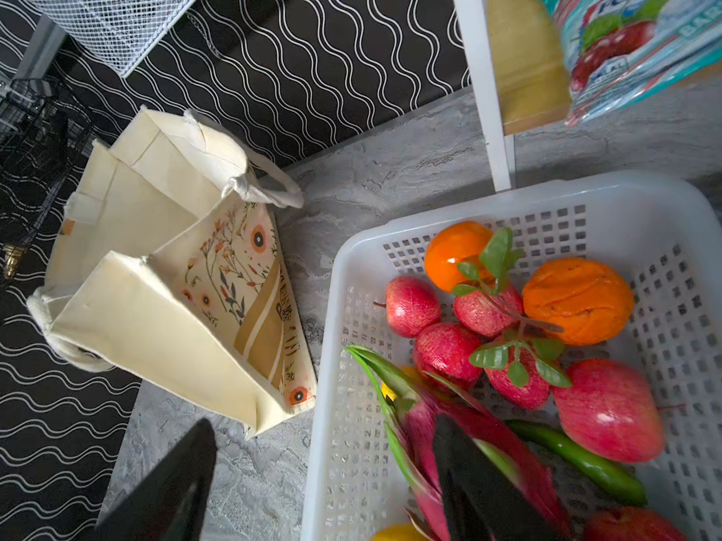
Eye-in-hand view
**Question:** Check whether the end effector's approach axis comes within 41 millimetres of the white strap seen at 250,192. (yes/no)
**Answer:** no

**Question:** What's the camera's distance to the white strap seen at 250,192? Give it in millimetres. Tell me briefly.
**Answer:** Depth: 294 millimetres.

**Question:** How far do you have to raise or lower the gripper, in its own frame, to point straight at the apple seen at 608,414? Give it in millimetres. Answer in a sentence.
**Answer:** Move 79 millimetres down.

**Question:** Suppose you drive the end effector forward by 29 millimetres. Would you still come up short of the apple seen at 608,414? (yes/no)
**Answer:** yes

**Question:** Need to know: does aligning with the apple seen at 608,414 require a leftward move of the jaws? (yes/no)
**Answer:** no

